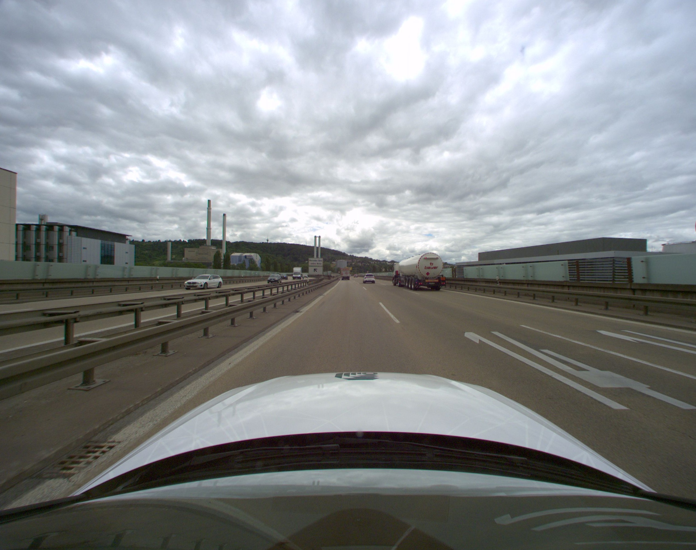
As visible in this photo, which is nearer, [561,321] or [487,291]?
[561,321]

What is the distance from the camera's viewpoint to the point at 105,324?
6871mm

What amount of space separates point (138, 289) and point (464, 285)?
28.2 metres

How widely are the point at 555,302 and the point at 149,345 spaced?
15341 mm

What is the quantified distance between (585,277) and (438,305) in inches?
276

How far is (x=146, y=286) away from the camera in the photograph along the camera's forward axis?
22377mm

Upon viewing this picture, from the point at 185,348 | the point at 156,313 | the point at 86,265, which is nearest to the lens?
the point at 185,348

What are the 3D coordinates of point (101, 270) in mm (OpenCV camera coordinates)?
(-19011, -198, 19673)

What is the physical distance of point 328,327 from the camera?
25.3 feet

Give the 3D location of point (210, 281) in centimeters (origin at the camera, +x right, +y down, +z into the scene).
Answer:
(-1404, 77, 2566)

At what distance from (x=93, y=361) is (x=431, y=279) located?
21.2 meters

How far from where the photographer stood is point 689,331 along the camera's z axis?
659 cm

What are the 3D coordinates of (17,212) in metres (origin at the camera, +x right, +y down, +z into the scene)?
(-38.97, -6.95, 30.21)

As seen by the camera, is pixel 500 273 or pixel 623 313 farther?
pixel 500 273

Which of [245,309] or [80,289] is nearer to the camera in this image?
[245,309]

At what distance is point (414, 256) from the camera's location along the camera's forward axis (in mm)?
27508

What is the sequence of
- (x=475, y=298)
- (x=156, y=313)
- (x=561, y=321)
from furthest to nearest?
(x=475, y=298), (x=156, y=313), (x=561, y=321)

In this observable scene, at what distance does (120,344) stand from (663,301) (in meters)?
13.5

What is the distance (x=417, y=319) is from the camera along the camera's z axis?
28.9 feet

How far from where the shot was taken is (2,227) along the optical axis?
2899 cm

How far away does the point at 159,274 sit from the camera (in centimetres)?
2590

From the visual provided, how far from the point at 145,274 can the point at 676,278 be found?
33645 mm

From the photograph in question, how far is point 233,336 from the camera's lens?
613cm
